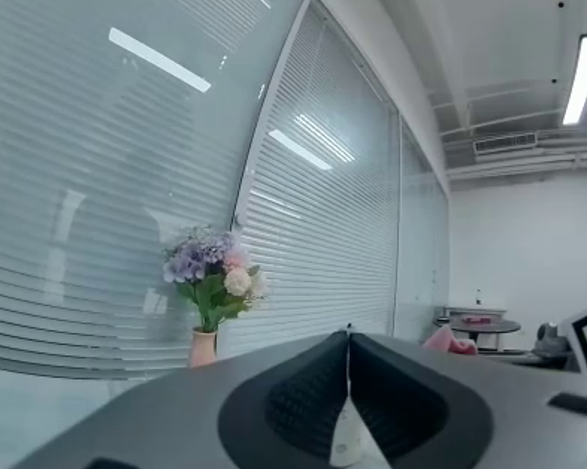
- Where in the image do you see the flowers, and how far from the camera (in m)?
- (x=215, y=281), 0.4 m
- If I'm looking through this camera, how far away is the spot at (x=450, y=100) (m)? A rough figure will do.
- Approximately 2.2 m.
